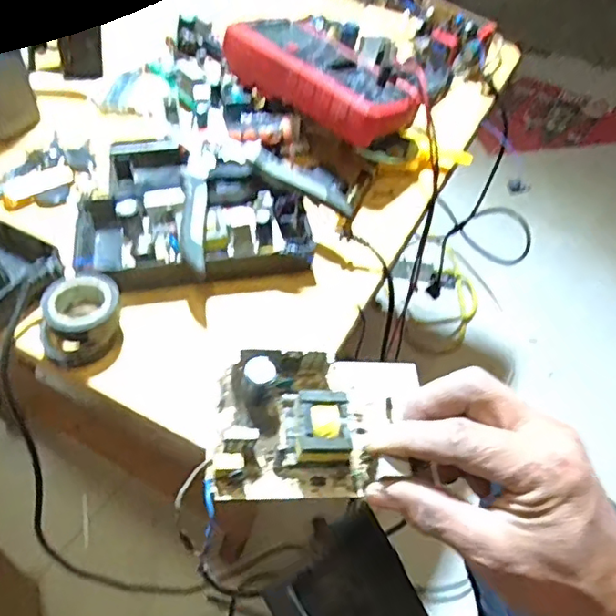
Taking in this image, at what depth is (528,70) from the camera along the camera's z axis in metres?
1.85

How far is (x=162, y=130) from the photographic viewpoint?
22.12 inches

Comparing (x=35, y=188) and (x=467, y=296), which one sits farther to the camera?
(x=467, y=296)

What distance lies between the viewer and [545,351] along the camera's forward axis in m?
1.10

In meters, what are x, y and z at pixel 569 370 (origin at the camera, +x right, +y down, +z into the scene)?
(0.491, 0.117, 1.068)

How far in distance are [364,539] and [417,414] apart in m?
0.12

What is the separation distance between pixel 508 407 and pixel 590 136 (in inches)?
60.73

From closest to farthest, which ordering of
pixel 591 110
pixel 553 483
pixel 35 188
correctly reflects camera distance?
pixel 553 483 → pixel 35 188 → pixel 591 110

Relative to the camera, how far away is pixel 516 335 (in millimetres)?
1139

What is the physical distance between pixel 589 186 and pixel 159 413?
1410 millimetres

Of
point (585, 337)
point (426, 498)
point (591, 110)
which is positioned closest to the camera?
point (426, 498)

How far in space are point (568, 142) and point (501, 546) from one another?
1526 millimetres

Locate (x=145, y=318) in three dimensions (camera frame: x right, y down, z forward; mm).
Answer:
(-119, 8, 415)

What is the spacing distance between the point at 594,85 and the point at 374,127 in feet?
5.53

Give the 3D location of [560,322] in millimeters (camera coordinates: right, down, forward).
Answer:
(478, 27, 1076)

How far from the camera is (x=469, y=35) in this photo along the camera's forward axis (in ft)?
2.10

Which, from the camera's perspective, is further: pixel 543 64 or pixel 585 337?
pixel 543 64

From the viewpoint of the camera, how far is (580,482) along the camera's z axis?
0.821 feet

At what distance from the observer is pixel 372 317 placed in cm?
99.6

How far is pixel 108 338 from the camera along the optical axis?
1.286 ft

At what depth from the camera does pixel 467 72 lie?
0.66m

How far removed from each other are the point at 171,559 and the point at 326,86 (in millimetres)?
692
